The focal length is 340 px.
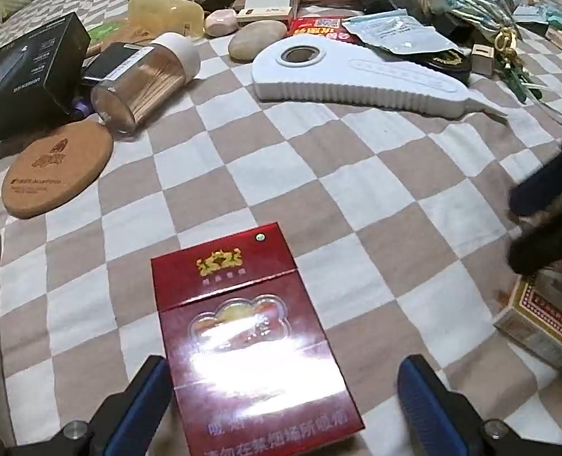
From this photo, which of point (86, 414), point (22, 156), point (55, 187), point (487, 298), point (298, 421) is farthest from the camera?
point (22, 156)

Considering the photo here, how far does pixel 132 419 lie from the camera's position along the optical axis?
75 mm

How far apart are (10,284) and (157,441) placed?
0.133 metres

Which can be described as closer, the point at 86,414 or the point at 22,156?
the point at 86,414

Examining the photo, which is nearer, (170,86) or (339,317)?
(339,317)

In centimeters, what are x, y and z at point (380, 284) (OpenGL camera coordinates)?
(4.3, -2.4, -14.2)

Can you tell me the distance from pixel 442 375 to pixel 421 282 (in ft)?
0.139

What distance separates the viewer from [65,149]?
0.697 feet

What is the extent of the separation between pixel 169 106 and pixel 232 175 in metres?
0.103

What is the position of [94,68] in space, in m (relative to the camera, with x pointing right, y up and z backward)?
(-0.165, 0.148, -0.249)

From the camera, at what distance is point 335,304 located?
0.139m

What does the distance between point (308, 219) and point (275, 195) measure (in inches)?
0.91

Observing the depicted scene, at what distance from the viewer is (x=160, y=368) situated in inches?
4.06

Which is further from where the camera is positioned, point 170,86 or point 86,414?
point 170,86

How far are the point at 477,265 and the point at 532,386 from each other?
2.50 inches

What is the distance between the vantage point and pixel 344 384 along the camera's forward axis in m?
0.099

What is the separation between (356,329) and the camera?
131mm

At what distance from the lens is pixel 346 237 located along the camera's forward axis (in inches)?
6.22

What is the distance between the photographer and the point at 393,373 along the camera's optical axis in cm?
11.8

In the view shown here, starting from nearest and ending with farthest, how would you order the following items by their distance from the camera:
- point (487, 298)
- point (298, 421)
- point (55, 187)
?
1. point (298, 421)
2. point (487, 298)
3. point (55, 187)

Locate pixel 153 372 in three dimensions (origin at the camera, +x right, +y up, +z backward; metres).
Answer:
(-0.042, -0.046, -0.099)

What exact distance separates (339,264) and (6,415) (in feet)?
0.592

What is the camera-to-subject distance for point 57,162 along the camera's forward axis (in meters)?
0.204
